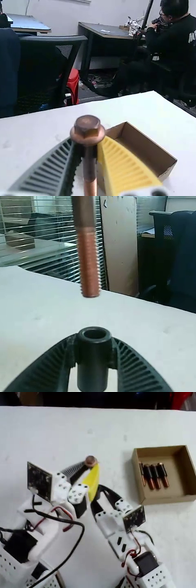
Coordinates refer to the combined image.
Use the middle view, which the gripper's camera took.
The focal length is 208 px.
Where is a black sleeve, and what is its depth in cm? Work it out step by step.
Pixel: (93, 362)
Endpoints: (75, 358), (111, 362)
Apparent size = √((111 − 75)² + (362 − 358)²) = 36 px
True size ≈ 2.1 cm
Distance = focal length × true size ÷ apparent size = 208 × 2.1 ÷ 36 = 12.1 cm
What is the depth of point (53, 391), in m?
0.084
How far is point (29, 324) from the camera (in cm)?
39.6
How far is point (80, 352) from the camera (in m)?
0.122
